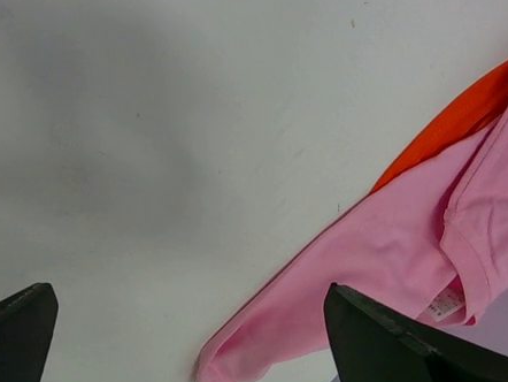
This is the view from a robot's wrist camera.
Q1. how far forward along the approach axis is the cloth at x=416, y=241 relative to the finger tips
Measure in centimetres. Digits only.
A1. 13.9

Q2. Say whether the arm needs to shift left or right to align with the cloth at x=416, y=241.
A2. right

